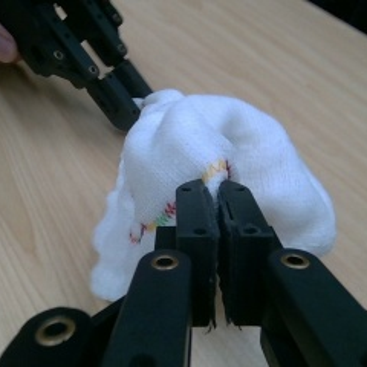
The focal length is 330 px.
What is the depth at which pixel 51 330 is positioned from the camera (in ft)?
0.19

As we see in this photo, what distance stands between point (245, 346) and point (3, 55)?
0.22 meters

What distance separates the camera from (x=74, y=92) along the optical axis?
27.2cm

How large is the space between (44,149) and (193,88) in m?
0.14

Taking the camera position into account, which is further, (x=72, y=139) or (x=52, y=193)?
(x=72, y=139)

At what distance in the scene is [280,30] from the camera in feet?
1.36

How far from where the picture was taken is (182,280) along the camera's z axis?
6.4 centimetres

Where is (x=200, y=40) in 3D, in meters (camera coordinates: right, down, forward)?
(0.019, -0.156, 0.361)

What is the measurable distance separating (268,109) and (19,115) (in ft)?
0.68

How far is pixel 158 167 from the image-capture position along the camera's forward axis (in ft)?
0.41

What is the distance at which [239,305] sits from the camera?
7.9 cm

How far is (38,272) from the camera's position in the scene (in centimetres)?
17.4

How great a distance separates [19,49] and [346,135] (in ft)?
0.88

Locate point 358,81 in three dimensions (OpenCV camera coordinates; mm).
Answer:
(191, -111, 362)

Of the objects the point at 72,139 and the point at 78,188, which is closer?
the point at 78,188

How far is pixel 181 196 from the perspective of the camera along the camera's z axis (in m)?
0.09
